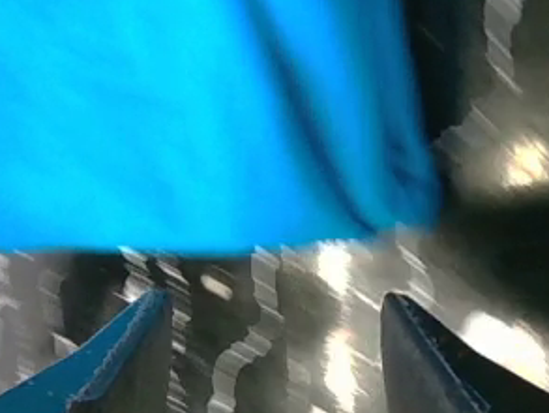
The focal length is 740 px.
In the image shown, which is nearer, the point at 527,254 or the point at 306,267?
the point at 527,254

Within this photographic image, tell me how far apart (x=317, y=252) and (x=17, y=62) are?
3.64 inches

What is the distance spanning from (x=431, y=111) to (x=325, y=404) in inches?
3.23

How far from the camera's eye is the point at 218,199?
0.16 metres

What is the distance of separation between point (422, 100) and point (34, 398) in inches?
4.05

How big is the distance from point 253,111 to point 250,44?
0.045ft

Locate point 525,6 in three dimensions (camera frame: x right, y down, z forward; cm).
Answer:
(4.9, -3.9, 14.1)

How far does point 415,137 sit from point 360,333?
5.5cm

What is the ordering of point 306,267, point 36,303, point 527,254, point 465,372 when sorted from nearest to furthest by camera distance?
point 465,372 → point 527,254 → point 306,267 → point 36,303

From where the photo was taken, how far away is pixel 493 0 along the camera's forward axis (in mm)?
145

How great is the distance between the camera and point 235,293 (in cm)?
20.6

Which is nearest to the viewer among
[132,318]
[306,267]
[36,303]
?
[132,318]

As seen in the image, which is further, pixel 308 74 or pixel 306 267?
pixel 306 267

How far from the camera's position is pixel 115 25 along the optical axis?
0.548 feet

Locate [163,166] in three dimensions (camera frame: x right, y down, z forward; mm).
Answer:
(-26, -9, 173)

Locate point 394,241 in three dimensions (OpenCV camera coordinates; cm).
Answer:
(2.8, 0.8, 16.9)

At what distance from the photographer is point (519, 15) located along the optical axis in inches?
5.61

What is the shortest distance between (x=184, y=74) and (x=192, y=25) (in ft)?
0.04

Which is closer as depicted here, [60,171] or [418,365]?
[418,365]

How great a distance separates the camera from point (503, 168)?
15.0 cm

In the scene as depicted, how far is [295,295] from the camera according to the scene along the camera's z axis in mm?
192

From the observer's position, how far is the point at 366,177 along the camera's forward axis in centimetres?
14.5

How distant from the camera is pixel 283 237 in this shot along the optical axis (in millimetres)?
157
